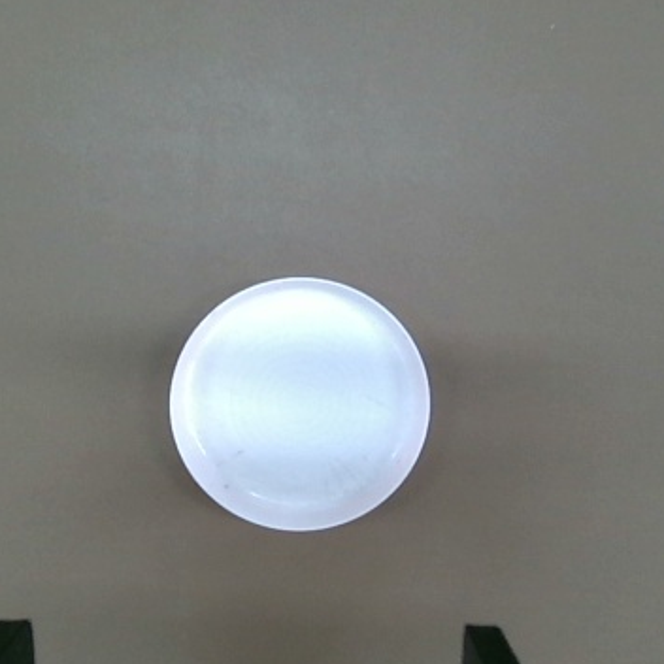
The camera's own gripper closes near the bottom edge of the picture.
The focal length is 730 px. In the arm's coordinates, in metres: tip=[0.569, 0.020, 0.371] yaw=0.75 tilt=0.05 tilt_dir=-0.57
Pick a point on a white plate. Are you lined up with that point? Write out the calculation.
White plate: pixel (300, 402)
Spot straight below the gripper: (276, 376)
Error right in the picture ~ 0.017 m
Error up in the picture ~ -0.020 m
Picture right, in the arm's axes = (cos(yaw), sin(yaw)) = (cos(0.75), sin(0.75)) = (0.732, 0.682)
Picture up, in the arm's axes = (-sin(yaw), cos(yaw)) = (-0.682, 0.732)
Move = error right * picture right + error up * picture up = 0.017 * (0.732, 0.682) + (-0.020) * (-0.682, 0.732) = (0.026, -0.003) m
Goal = tip + move = (0.569, 0.020) + (0.026, -0.003) = (0.595, 0.017) m
Length of the move = sqrt(0.026**2 + (-0.003)**2) = 0.026 m
Lined up (within 0.02 m)? 0.026 >= 0.02, so no
